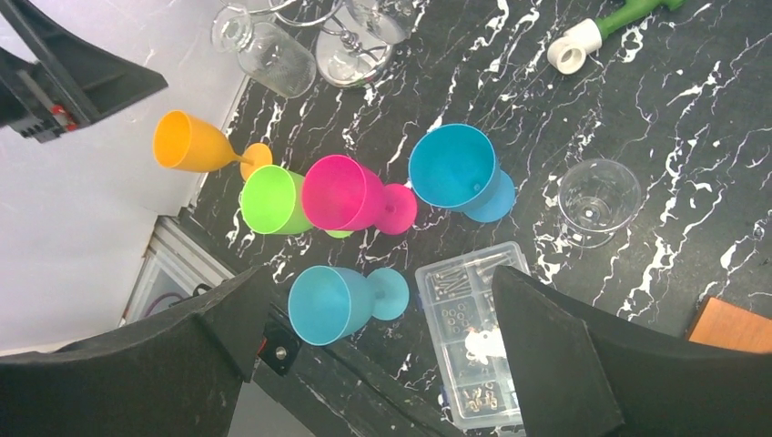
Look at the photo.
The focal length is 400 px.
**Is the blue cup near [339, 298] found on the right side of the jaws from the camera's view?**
No

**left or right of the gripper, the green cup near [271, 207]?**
Left

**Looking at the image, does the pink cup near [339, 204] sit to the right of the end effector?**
No

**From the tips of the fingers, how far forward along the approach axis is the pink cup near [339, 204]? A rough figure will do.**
255 mm

